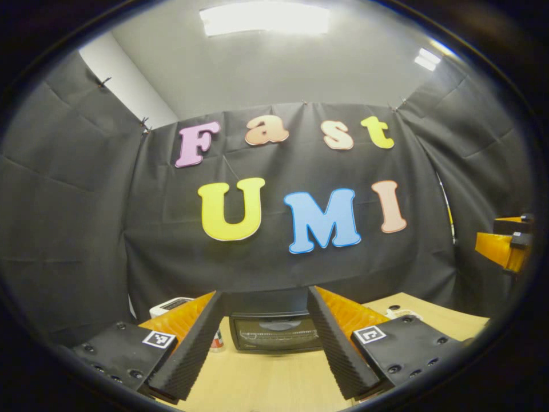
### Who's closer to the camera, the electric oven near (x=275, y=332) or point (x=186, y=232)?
electric oven near (x=275, y=332)

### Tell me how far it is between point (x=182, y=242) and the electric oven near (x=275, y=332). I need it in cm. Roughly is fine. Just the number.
66

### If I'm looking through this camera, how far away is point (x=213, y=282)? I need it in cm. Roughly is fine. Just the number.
79

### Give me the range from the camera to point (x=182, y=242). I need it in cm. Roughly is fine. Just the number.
82

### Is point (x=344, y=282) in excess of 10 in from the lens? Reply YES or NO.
YES

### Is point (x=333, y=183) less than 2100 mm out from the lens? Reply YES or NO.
YES

